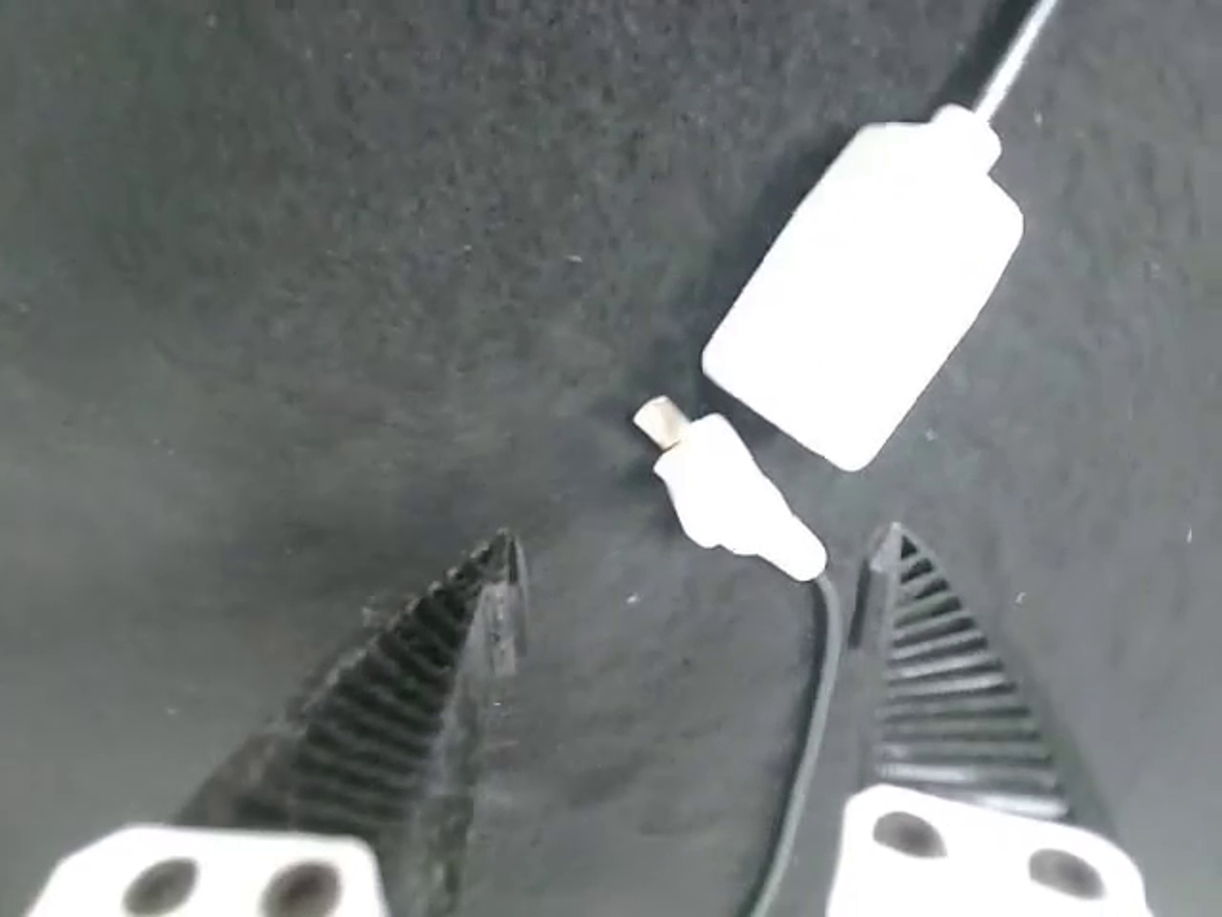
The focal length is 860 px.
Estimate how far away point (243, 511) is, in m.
0.14
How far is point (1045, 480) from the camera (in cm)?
19.7
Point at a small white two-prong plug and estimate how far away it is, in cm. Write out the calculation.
Position in the image: (724, 493)
Endpoints: (683, 527), (758, 469)
Size in pixels = √((758 − 683)² + (527 − 469)²) = 95 px
Physical size ≈ 1.8 cm
Depth = focal length × physical size ÷ size in pixels = 860 × 1.8 ÷ 95 = 16.3 cm
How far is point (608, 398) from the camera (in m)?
0.15
